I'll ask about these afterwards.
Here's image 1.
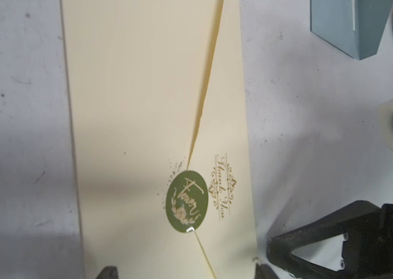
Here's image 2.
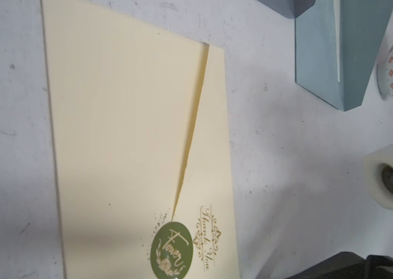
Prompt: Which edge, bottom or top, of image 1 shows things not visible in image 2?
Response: bottom

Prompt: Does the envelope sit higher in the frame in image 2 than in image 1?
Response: no

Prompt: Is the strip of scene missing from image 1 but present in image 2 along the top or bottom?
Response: top

